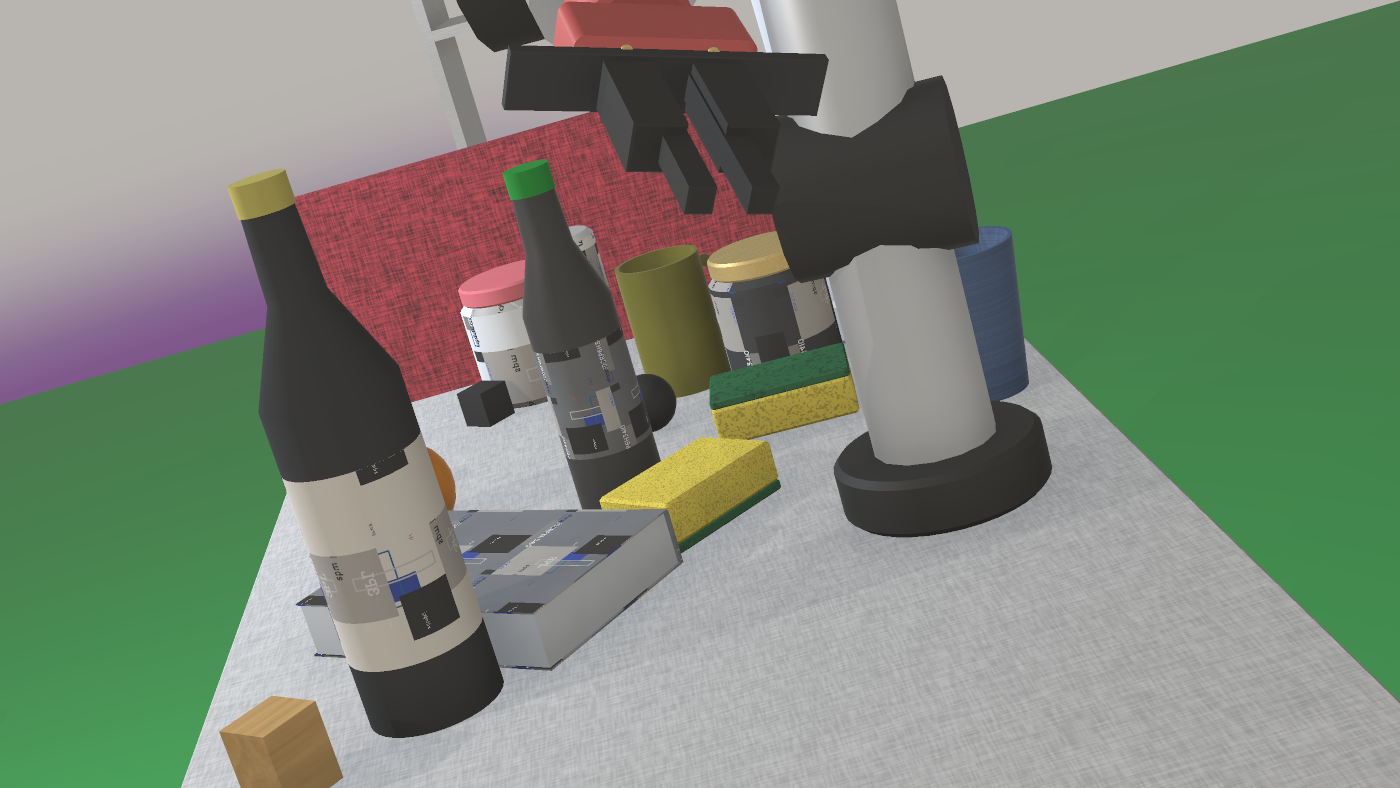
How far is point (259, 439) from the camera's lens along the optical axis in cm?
470.8

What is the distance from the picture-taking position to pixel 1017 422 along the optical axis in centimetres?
111.7

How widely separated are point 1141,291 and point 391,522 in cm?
313.3

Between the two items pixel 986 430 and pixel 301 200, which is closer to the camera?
pixel 986 430

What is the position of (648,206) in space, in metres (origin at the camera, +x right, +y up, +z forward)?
(-0.052, 0.189, 1.939)

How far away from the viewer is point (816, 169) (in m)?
1.040

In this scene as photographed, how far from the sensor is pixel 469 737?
99.8cm

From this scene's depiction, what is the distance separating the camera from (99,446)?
5.088 m

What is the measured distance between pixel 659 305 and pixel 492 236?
1.735 ft

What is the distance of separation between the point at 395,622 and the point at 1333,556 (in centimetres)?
189.0

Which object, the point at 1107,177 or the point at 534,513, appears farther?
the point at 1107,177

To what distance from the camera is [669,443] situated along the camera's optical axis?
1.368 m

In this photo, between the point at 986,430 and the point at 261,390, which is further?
the point at 986,430

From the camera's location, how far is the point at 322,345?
967 millimetres

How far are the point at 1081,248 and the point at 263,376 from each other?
11.625 feet

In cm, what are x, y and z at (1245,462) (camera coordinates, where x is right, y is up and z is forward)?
(84.2, -10.6, 296.4)

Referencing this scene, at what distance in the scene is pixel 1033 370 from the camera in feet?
4.279
